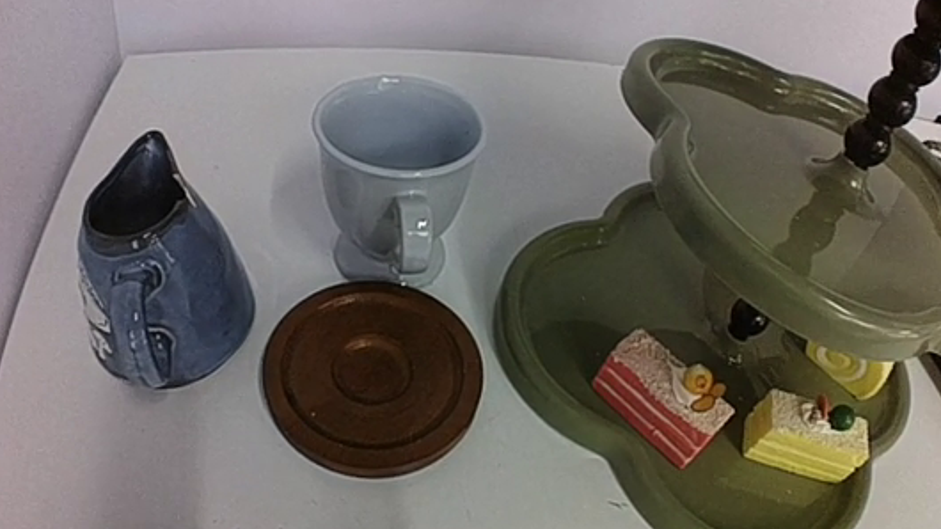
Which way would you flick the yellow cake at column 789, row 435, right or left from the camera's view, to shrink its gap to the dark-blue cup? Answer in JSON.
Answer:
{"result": "left"}
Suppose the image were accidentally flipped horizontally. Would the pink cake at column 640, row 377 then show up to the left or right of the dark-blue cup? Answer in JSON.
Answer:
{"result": "left"}
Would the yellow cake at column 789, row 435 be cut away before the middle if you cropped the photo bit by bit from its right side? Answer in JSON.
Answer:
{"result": "yes"}
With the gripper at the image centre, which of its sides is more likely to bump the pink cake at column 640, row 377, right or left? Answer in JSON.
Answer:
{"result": "right"}
